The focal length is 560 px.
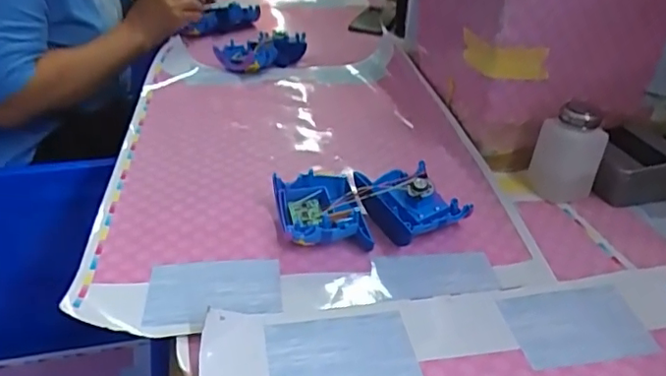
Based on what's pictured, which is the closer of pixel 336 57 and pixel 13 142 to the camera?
pixel 13 142

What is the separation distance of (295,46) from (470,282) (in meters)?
0.587

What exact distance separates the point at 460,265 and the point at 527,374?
0.121 m

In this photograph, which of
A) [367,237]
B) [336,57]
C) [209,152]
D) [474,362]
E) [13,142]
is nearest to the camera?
[474,362]

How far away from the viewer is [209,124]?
70.2 cm

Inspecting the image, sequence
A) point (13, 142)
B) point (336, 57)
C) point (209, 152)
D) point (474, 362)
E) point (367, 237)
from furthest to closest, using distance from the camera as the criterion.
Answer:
point (336, 57) > point (13, 142) > point (209, 152) > point (367, 237) > point (474, 362)

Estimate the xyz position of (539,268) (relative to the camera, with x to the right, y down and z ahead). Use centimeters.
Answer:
(18.6, 7.2, 50.3)

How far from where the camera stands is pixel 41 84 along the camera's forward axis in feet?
2.687

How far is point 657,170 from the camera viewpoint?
1.913 ft

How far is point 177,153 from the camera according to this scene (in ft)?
2.090

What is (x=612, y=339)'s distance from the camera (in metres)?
0.437

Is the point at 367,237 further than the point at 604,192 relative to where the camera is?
No

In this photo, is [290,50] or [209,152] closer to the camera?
[209,152]

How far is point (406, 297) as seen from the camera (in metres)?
0.469

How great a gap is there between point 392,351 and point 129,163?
0.364 meters

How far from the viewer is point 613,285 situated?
48.5cm

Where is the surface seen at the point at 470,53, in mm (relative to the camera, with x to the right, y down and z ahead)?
(152, -149, 621)

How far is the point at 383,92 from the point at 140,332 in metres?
0.515

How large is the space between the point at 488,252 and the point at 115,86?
2.290 feet

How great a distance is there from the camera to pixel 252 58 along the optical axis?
2.891ft

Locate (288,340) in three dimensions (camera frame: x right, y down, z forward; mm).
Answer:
(-34, 115, 424)

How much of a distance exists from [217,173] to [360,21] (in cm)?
68.3

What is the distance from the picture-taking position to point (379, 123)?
0.743 metres
